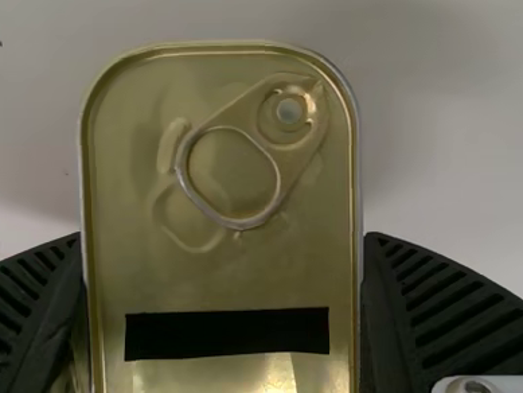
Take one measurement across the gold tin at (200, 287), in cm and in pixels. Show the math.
Physical size: about 5.6 cm
Edges: (87, 290), (360, 283)
Size in pixels = sqrt((360 - 87)^2 + (290 - 283)^2) = 273 px
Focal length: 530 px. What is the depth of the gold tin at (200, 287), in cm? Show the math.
Depth = focal length * physical size / size in pixels = 530 * 5.6 / 273 = 10.9 cm
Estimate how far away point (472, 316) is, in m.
0.09
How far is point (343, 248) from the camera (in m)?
0.11
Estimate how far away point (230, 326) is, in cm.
10.7
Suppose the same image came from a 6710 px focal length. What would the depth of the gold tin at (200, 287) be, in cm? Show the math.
Depth = focal length * physical size / size in pixels = 6710 * 5.6 / 273 = 137.6 cm
